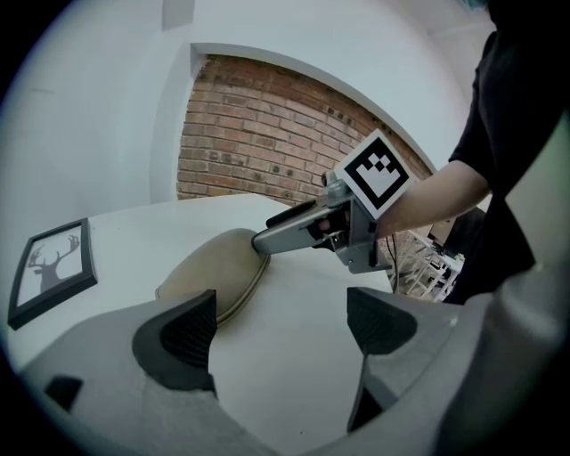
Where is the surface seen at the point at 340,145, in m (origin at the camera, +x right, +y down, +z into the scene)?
(0.323, -0.471, 0.688)

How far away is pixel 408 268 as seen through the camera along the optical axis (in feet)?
4.567

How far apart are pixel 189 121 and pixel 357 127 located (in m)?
0.926

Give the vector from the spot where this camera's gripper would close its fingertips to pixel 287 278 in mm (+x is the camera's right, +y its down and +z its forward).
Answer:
(-5, 27, 87)

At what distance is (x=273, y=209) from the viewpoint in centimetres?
50.9

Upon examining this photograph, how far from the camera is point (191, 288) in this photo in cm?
10.8

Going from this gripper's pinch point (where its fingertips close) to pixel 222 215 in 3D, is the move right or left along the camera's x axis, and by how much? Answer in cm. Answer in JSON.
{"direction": "left", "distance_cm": 17.9}

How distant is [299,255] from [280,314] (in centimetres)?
13.9

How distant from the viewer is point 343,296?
0.610 ft

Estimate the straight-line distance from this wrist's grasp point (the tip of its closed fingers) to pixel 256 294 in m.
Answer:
0.071

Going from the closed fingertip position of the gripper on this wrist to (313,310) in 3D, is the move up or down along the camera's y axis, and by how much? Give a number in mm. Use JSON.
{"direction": "down", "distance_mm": 54}

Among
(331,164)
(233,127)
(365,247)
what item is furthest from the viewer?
(331,164)

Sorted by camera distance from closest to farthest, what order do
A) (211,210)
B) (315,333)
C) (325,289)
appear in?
(315,333) < (325,289) < (211,210)

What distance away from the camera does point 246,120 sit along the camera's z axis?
0.533 metres

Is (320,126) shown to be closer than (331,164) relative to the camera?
Yes

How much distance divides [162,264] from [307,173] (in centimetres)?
72.9

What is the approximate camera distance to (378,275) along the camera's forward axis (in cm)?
26.4

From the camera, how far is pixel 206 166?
1.882 ft

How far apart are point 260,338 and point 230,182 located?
0.675 meters

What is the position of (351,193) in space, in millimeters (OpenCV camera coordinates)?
(66, -32, 124)

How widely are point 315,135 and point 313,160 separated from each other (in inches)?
5.40

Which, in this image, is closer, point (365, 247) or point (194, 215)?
point (365, 247)

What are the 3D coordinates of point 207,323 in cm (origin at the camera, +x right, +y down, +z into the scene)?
(-5.4, 6.8, 7.4)

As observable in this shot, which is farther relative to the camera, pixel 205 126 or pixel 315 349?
pixel 205 126

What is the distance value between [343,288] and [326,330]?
0.092m

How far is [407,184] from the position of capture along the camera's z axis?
107mm

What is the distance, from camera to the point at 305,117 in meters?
0.584
